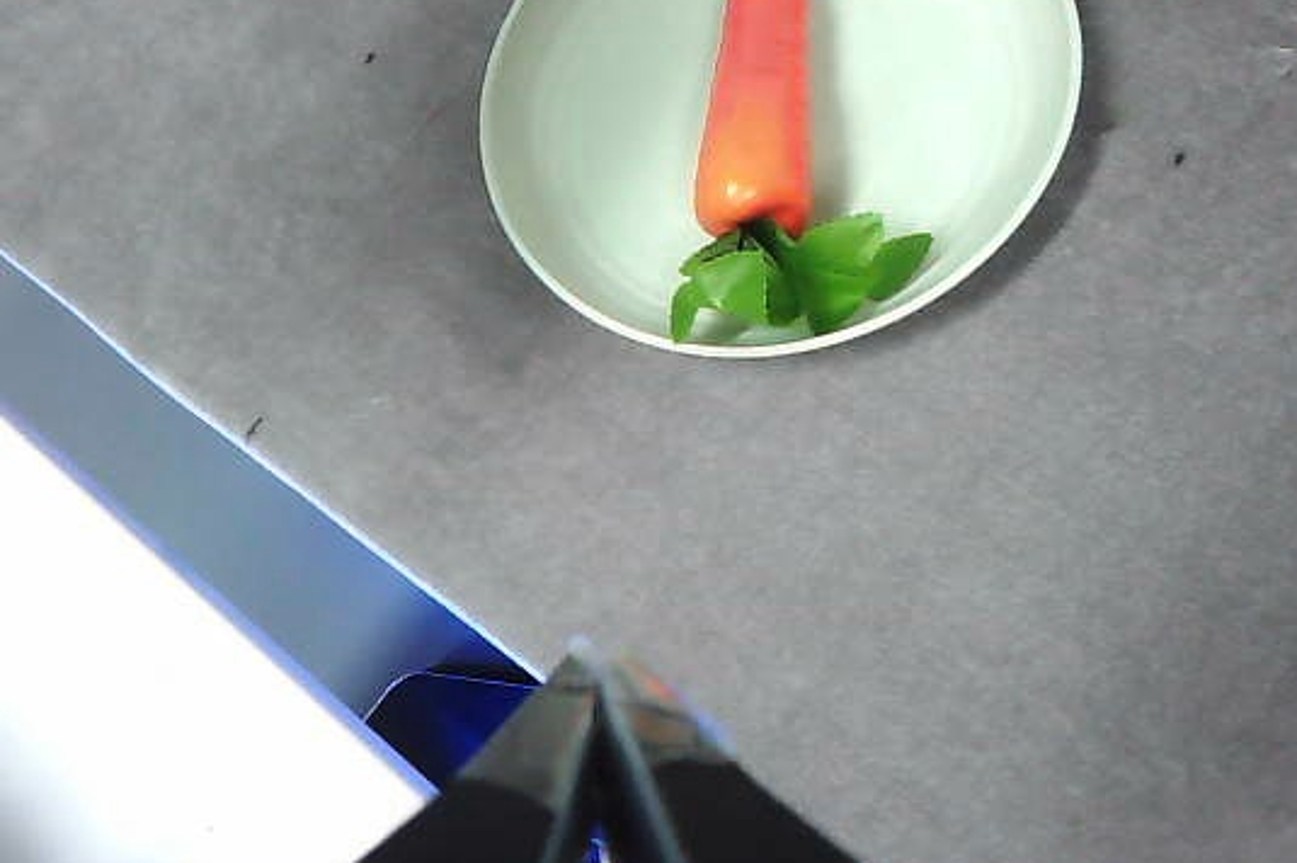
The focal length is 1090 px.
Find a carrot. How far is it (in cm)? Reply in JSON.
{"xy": [757, 144], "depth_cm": 34.9}
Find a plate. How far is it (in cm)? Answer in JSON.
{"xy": [946, 39], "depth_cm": 38.0}
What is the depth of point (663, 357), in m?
0.379
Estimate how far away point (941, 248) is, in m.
0.355
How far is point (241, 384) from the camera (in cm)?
41.7
